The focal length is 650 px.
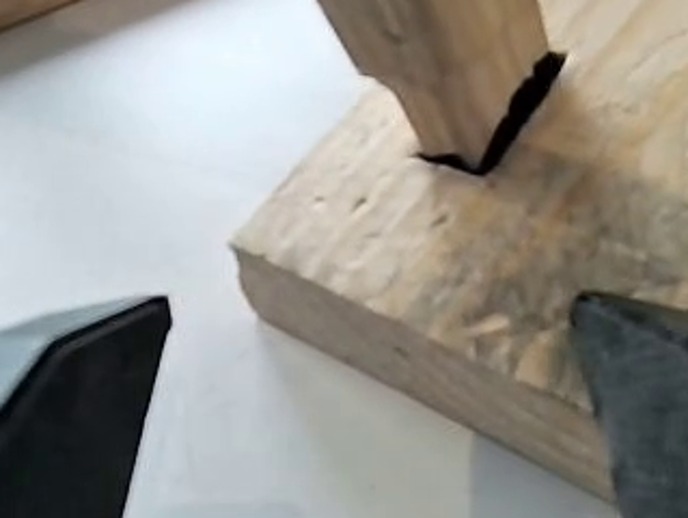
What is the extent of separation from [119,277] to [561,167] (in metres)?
0.096

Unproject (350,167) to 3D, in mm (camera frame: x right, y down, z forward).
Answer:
(1, -18, 130)

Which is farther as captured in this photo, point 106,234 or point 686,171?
point 106,234

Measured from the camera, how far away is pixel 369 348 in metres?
0.121

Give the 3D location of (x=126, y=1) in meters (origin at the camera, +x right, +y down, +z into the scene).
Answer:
(-0.069, -0.082, 0.214)

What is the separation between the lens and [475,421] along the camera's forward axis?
11.6cm

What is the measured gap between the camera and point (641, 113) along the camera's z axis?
12.6 centimetres

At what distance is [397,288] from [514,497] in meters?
0.042

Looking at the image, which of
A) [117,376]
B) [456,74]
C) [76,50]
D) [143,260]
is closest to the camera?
[117,376]

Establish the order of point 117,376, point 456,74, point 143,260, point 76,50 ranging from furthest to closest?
point 76,50
point 143,260
point 456,74
point 117,376

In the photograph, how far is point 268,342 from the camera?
0.443ft

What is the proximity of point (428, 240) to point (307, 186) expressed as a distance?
28 millimetres

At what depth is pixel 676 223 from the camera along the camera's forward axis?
11.1 centimetres

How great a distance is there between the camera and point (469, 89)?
0.371 feet

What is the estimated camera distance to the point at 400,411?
0.123 m

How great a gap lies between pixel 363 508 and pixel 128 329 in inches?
2.15

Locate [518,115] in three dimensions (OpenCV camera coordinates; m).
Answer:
(0.034, -0.028, 0.127)

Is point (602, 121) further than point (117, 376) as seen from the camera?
Yes

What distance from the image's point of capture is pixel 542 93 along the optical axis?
5.19 inches

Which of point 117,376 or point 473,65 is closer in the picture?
point 117,376

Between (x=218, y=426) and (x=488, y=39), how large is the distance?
0.085 m

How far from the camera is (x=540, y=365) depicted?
0.100 metres

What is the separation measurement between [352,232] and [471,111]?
30mm
